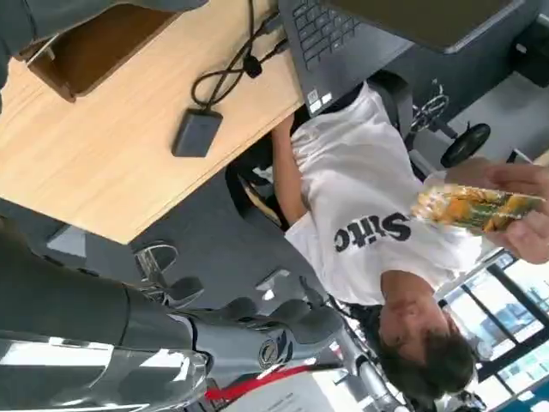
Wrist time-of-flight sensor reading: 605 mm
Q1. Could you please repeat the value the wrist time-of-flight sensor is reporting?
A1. 605 mm

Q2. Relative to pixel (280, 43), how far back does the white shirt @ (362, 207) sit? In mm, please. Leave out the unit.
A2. 419

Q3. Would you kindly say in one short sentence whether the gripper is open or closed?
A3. The gripper is open.

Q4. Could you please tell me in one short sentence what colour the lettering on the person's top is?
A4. The lettering is black.

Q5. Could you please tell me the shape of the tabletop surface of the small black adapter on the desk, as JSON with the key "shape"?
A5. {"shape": "rectangular"}

